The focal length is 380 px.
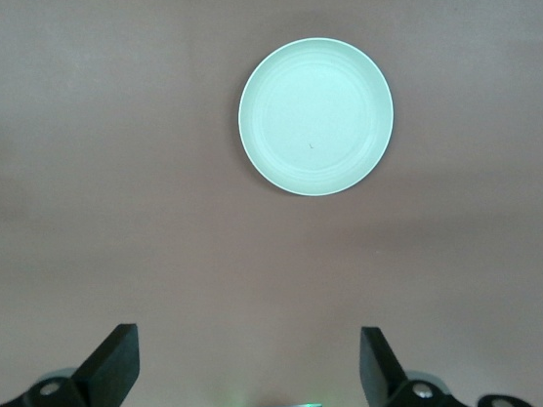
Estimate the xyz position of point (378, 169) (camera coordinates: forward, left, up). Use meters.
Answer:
(0.587, -0.167, 0.054)

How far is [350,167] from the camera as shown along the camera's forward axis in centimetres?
57.4

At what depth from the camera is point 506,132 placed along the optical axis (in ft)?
1.89

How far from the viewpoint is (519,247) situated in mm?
625

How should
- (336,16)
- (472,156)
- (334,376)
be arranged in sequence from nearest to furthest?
(336,16)
(472,156)
(334,376)

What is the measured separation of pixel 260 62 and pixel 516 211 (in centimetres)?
47.5

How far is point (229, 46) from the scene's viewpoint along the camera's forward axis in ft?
1.77

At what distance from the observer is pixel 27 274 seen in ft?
2.04

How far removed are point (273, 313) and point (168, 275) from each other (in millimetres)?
189

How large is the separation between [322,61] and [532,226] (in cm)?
44.1

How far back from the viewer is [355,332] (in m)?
0.66

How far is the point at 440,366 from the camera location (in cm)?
68.4

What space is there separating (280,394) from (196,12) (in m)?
0.65

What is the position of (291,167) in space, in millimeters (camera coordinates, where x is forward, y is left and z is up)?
(577, -31, 55)

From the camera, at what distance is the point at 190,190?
0.59 metres

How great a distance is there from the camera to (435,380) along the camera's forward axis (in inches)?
27.21

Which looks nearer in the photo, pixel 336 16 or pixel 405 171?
pixel 336 16

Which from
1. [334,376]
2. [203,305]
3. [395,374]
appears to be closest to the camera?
[395,374]

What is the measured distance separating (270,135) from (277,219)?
0.13 m

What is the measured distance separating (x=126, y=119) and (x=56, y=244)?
236 mm

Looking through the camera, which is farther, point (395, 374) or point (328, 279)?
point (328, 279)

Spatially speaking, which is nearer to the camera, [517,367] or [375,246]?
[375,246]

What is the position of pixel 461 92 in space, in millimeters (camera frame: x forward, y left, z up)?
(559, -287, 168)
